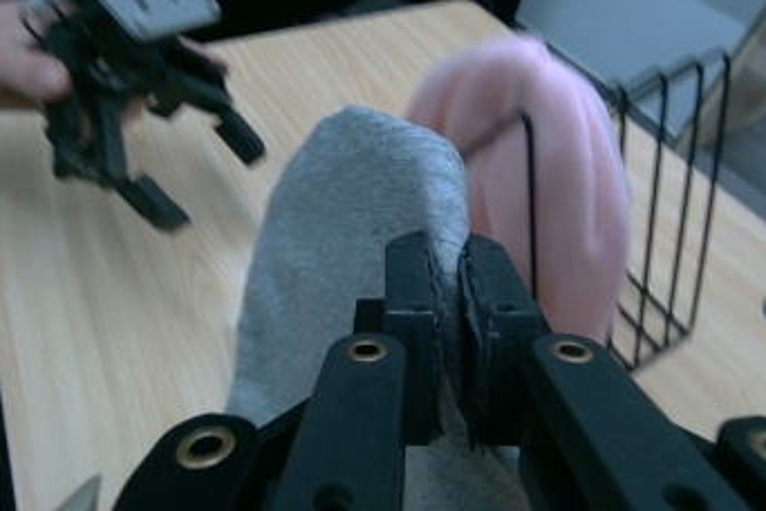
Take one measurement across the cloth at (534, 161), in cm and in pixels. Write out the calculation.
Real size ≈ 13.9 cm
Opposite edges: (469, 49), (615, 301)
Size in pixels = √((615 − 469)² + (301 − 49)²) = 291 px
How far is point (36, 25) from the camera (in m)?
0.27
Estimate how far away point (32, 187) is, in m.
0.38
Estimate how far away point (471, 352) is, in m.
0.09
